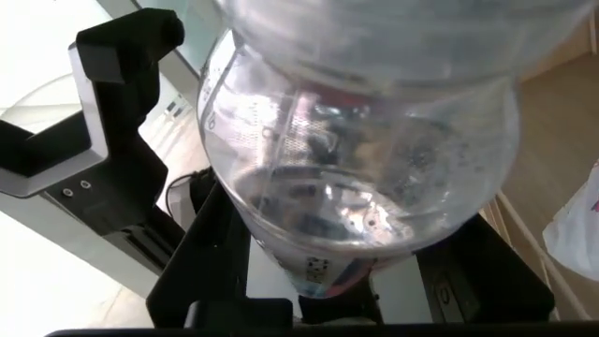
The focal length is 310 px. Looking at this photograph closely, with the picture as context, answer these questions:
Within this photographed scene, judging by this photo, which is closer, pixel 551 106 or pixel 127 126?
pixel 127 126

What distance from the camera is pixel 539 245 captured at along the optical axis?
1.643ft

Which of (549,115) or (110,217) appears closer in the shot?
(110,217)

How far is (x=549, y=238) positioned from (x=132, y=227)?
1.935 feet

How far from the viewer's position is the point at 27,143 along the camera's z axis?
0.673ft

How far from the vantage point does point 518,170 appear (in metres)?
0.621

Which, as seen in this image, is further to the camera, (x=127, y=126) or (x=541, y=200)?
(x=541, y=200)

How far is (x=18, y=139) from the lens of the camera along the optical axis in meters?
0.206

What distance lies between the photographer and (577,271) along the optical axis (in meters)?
0.397

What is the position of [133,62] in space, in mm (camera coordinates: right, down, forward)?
(-89, -56, 163)

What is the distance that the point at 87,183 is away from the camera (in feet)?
0.663

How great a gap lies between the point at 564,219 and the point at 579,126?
0.267 m

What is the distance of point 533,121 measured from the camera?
0.689 meters

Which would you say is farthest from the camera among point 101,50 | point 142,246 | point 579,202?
point 579,202

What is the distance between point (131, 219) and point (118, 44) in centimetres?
12.5

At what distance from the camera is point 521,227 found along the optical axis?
53.7 centimetres

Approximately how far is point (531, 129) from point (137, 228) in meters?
0.785

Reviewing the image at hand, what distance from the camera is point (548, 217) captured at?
525 mm

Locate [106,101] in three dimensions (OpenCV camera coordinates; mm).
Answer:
(-110, -37, 174)

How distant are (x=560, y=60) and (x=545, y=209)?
1.350 ft

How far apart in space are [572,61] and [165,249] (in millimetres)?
977

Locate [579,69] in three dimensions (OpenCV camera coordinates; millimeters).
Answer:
(660, -229, 720)

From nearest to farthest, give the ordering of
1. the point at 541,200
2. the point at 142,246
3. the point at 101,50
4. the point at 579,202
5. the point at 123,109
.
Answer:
the point at 101,50 < the point at 123,109 < the point at 142,246 < the point at 579,202 < the point at 541,200
